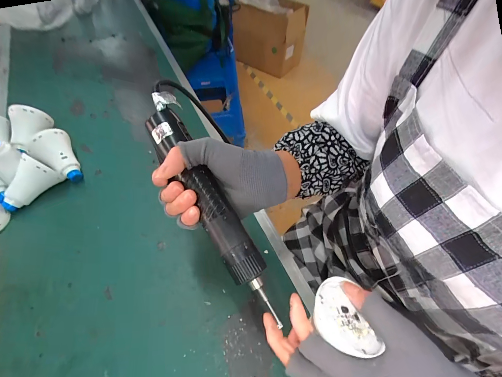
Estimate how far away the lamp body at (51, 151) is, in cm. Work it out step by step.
Edges: (28, 142), (83, 176)
True size ≈ 10.8 cm
Size in pixels = √((83 − 28)² + (176 − 142)²) = 65 px
Focal length ≈ 260 px
Distance from the camera = focal length × true size ÷ size in pixels = 260 × 10.8 ÷ 65 = 43.2 cm
